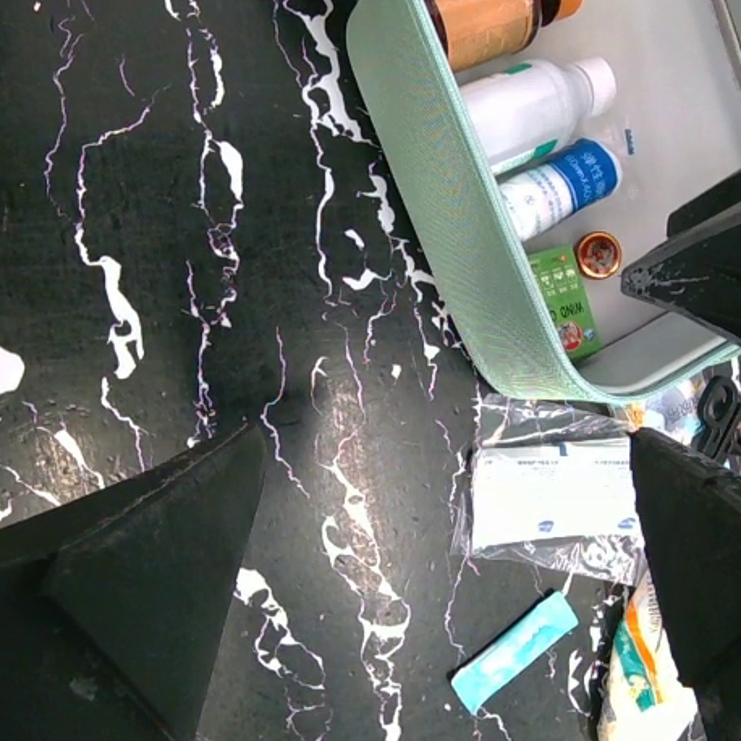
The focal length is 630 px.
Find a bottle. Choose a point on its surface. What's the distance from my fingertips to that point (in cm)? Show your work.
Where the fingertips would meet: at (442, 440), depth ≈ 14.9 cm
Bottle: at (529, 109), depth ≈ 28.9 cm
Ahead = object depth − fingertip depth = 28.9 − 14.9 = 14.0 cm
Right of the fingertips ≈ 3.8 cm
Down from the fingertips ≈ -13.4 cm
Straight-line distance = √(ahead² + right² + down²) = √(14.0² + 3.8² + (-13.4)²) = 19.7 cm
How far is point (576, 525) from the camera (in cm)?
34.3
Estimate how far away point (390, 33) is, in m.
0.256
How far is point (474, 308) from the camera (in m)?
0.296
